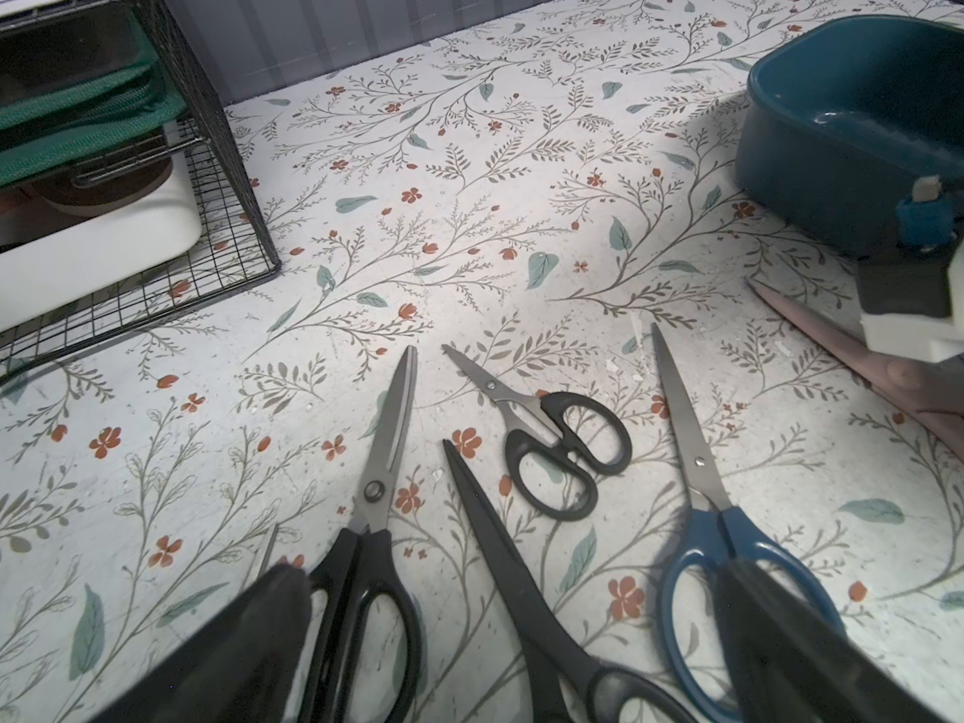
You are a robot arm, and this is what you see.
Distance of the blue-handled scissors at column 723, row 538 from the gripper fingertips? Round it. 12 cm.
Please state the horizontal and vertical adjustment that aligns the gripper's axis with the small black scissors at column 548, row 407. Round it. Right 2 cm, then down 4 cm.
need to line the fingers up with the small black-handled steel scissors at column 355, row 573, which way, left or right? Left.
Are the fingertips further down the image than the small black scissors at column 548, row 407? Yes.
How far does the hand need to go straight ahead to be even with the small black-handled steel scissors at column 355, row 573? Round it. 6 cm.
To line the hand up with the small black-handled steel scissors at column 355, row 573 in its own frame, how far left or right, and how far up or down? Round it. Left 6 cm, then down 8 cm.
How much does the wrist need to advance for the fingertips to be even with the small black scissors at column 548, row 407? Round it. 12 cm.
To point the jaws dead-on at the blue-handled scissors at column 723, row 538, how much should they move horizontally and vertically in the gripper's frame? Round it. Right 9 cm, then down 6 cm.
